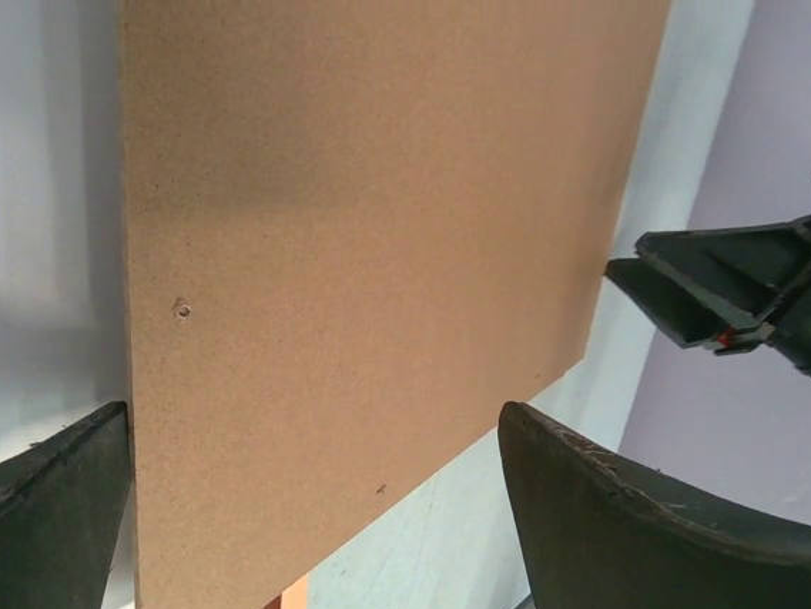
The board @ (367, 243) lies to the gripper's right.
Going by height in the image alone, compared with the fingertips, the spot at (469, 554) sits lower.
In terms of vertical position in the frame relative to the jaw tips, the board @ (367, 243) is further up.
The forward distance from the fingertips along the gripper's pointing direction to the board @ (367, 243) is 3.2 inches.
